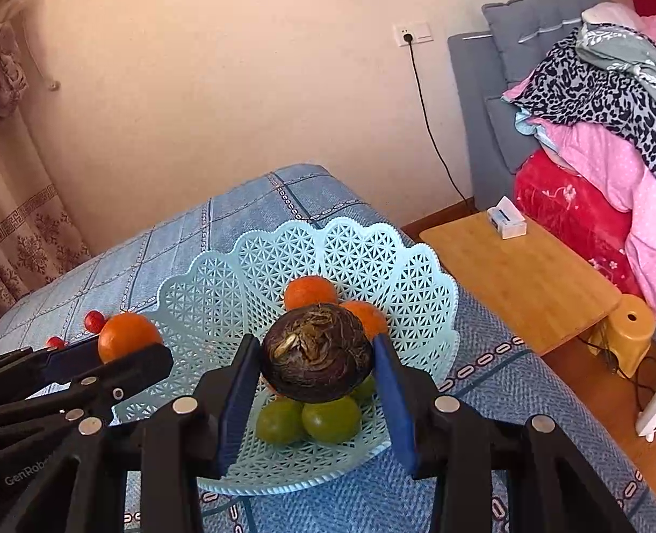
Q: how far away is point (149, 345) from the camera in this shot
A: 0.139m, roughly.
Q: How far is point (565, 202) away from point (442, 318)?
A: Around 1.118m.
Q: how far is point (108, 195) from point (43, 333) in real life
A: Roughly 0.885m in a straight line.
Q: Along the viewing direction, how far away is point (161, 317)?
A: Its depth is about 0.227m.
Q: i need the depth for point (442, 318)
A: Estimated at 0.172m.
